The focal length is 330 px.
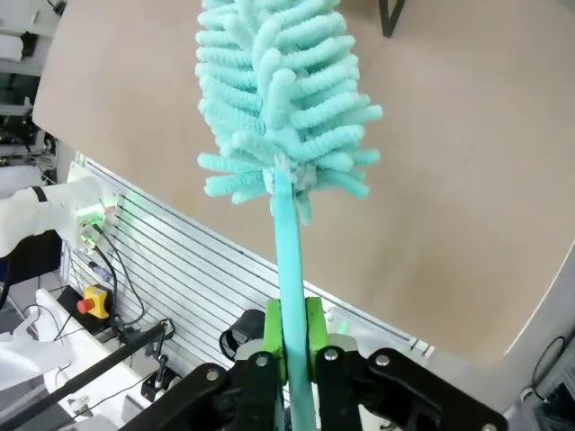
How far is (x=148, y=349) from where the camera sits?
2.534 feet

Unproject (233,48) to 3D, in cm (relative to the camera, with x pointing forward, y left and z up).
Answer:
(12.2, 2.3, 7.0)

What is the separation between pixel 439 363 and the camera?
1.193 meters

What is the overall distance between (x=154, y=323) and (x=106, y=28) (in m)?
0.734

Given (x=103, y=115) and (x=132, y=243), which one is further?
(x=132, y=243)

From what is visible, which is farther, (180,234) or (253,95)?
(180,234)

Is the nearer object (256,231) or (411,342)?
(256,231)

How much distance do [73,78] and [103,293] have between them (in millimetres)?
584

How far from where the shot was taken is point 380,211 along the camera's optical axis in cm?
44.2

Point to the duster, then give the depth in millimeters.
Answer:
(279, 100), 108 millimeters

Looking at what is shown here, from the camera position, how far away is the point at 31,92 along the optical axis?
1625 millimetres

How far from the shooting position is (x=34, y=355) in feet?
1.953

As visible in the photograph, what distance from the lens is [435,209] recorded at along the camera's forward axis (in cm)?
41.6

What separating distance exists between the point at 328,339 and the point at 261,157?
0.071m

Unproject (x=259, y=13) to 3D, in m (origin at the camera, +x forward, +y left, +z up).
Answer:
(0.115, 0.011, 0.082)

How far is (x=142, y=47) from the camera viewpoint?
52.4 cm

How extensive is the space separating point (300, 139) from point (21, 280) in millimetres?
2468

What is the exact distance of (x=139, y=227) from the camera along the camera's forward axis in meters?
0.766
